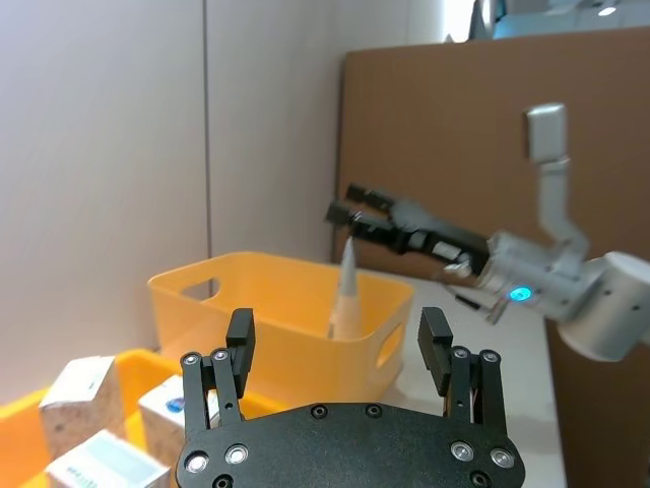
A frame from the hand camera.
The estimated depth of the pale tube @ <345, 306> from the camera is 487 mm.
Of the point at <150, 275> and the point at <234, 435>, the one with the larger depth is the point at <150, 275>.
The distance from the point at <568, 353> to the pale tube @ <345, 306> is 569 mm.
Along the optical axis, the point at <324, 184> lies beyond the point at <239, 176> by 291 mm.
The distance from the camera to the point at <568, 353> is 790 mm.
The point at <38, 416> lies at roughly 334 mm from the camera.
Along the camera's viewing axis, the point at <182, 246> is 579 mm out.
Going straight from the point at <150, 275> to the point at <324, 184> covers 518 mm.
